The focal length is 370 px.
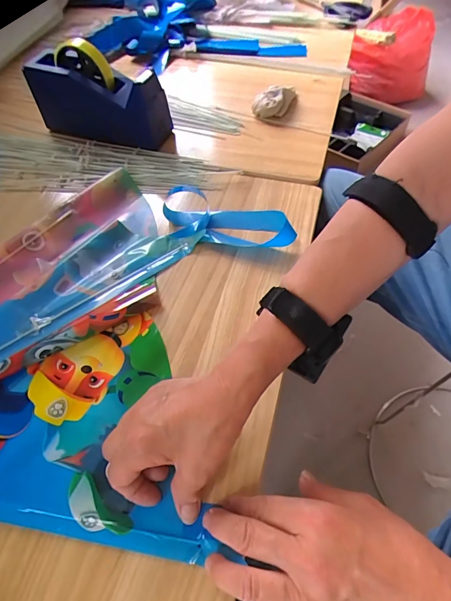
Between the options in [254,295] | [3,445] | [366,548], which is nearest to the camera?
[366,548]

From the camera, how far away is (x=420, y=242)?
0.917ft

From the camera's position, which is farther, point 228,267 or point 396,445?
point 396,445

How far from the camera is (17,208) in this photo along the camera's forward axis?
52.9 cm

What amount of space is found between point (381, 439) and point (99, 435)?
0.680 metres

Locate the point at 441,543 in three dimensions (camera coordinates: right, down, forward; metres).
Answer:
(0.184, 0.207, 0.313)

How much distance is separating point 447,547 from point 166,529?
233 mm

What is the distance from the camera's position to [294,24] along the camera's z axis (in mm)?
754

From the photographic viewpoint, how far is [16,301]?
40.8cm

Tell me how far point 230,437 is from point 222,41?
0.765 m

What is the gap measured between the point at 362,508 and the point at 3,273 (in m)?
0.442

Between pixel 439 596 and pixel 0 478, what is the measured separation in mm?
341

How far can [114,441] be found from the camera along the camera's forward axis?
30.4cm

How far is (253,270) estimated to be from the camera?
437 millimetres

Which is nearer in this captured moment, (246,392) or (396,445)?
(246,392)

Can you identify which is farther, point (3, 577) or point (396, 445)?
point (396, 445)

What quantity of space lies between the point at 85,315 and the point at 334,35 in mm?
707

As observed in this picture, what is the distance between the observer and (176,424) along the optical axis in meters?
0.271

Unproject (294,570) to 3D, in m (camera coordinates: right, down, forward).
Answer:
(0.043, 0.170, 0.232)

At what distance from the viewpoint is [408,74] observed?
128.0 cm

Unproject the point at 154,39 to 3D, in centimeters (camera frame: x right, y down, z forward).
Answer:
(-13.5, -49.7, 70.0)

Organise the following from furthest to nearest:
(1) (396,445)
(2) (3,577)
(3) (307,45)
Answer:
(1) (396,445), (3) (307,45), (2) (3,577)

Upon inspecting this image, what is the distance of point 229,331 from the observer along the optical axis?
39.6cm
